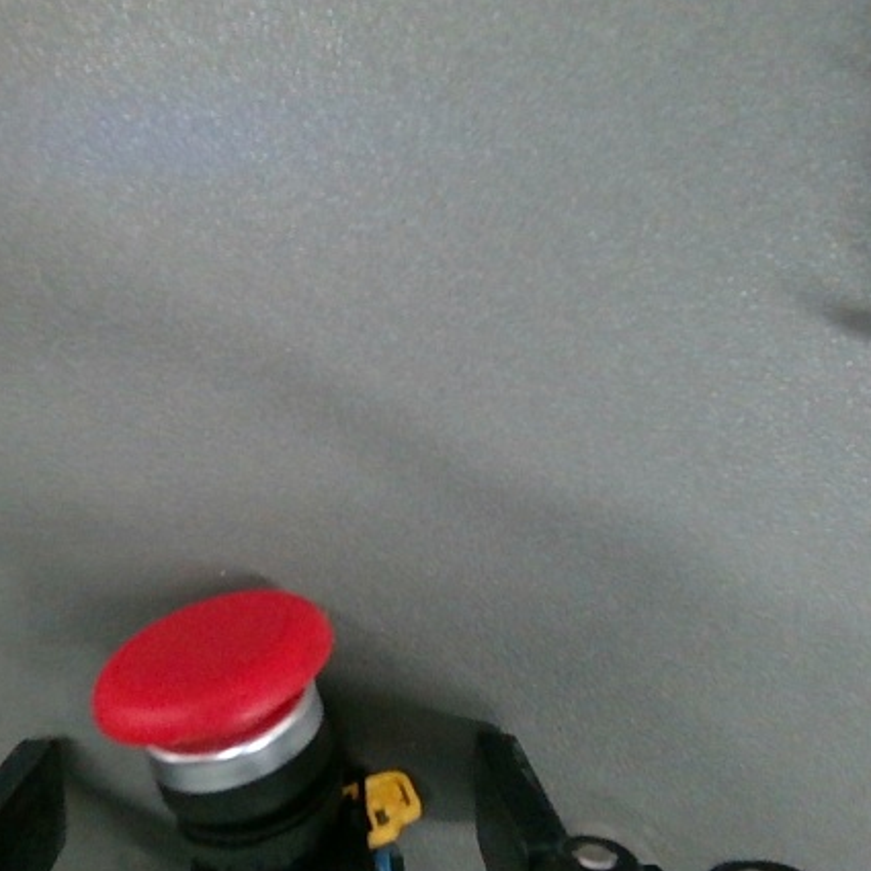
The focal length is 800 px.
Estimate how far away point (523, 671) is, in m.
0.146
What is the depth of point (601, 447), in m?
0.135
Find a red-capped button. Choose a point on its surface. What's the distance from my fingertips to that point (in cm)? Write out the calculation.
Where the fingertips would meet: pixel (272, 796), depth ~ 16.4 cm
Red-capped button: pixel (208, 677), depth ~ 11.8 cm
Forward = object depth - fingertip depth = 11.8 - 16.4 = -4.6 cm
Right of the fingertips ~ -0.7 cm
Down from the fingertips ~ -3.5 cm
Straight-line distance = sqrt(forward**2 + right**2 + down**2) = sqrt((-4.6)**2 + (-0.7)**2 + (-3.5)**2) = 5.8 cm
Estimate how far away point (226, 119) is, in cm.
12.5
